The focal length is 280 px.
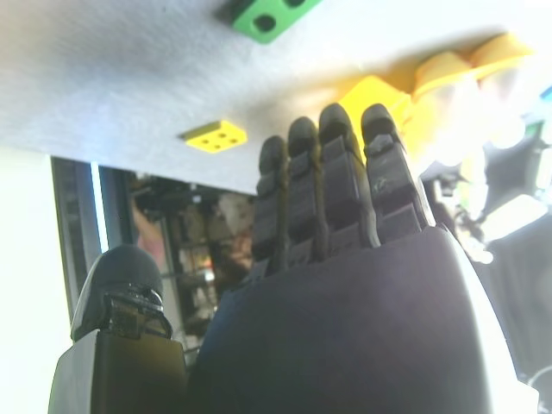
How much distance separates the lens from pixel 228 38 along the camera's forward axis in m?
0.15

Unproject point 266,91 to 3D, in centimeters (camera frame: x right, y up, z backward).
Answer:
(-2.1, 9.4, -20.6)

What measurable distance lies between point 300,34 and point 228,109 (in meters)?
0.09

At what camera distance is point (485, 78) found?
0.646 ft

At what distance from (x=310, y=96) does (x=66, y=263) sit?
38.3 centimetres

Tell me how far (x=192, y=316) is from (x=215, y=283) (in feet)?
0.65

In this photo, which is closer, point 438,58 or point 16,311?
point 438,58

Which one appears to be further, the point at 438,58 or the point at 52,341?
the point at 52,341

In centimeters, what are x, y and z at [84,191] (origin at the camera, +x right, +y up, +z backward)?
(-30.3, 4.1, -40.5)

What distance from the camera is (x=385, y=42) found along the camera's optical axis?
17.9cm

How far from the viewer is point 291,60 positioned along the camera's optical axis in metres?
0.18

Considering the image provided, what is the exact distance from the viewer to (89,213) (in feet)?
1.33

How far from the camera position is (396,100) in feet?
0.65

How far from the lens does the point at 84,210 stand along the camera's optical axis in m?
0.40

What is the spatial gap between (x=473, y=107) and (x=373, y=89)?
2.86 inches

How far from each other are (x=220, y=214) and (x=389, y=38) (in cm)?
128.4

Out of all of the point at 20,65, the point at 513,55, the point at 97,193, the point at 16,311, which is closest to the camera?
the point at 20,65

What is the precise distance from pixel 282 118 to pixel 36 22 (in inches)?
6.65

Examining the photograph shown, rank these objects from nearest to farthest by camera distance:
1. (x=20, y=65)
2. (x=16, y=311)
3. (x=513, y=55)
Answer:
(x=20, y=65) → (x=513, y=55) → (x=16, y=311)

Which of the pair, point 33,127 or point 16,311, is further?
point 16,311

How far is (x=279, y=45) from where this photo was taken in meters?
0.16

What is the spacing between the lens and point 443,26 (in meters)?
0.17

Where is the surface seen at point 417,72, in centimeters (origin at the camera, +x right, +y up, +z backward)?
(9.3, 11.3, -21.5)
